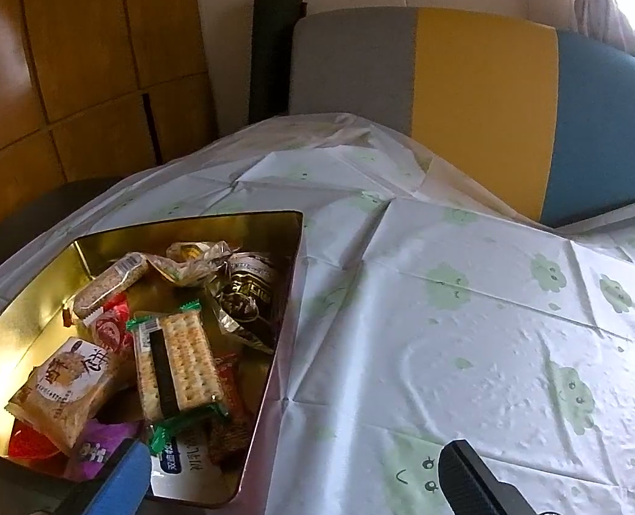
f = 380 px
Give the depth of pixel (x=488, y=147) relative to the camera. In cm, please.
85.7 cm.
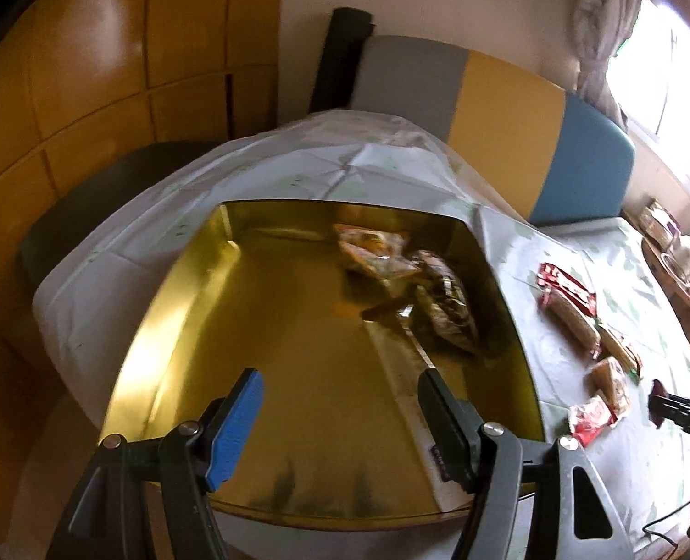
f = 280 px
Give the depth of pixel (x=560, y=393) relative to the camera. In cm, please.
20.2 cm.
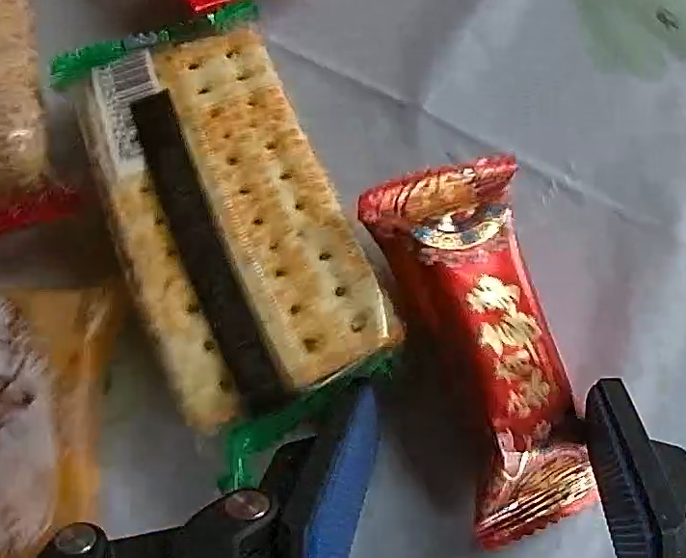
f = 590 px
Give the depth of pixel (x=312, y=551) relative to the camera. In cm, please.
7.4 cm.
